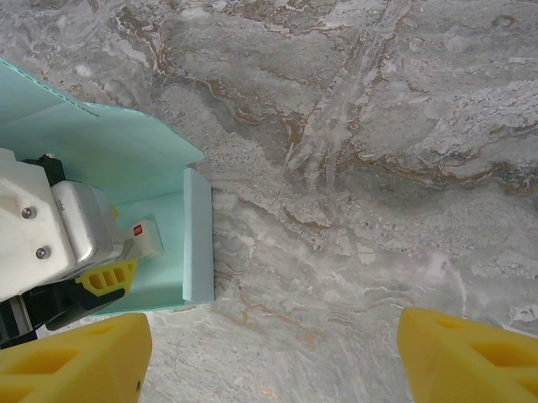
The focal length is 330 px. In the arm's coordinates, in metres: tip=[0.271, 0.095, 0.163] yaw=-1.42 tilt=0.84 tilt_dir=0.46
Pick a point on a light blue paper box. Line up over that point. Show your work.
Light blue paper box: pixel (118, 150)
Spot straight below the gripper: (343, 320)
Offset right in the picture ≈ -0.126 m
Offset up in the picture ≈ 0.109 m
Picture right, in the arm's axes = (cos(yaw), sin(yaw)) = (cos(-1.42), sin(-1.42)) = (0.150, -0.989)
Picture up, in the arm's axes = (-sin(yaw), cos(yaw)) = (0.989, 0.150)
Move = offset right * picture right + offset up * picture up = -0.126 * (0.150, -0.989) + 0.109 * (0.989, 0.150) = (0.089, 0.141) m
Goal = tip + move = (0.271, 0.095) + (0.089, 0.141) = (0.360, 0.236) m
Length of the move = sqrt(0.089^2 + 0.141^2) = 0.167 m
Lined up before the move (within 0.02 m)? 0.167 >= 0.02, so no
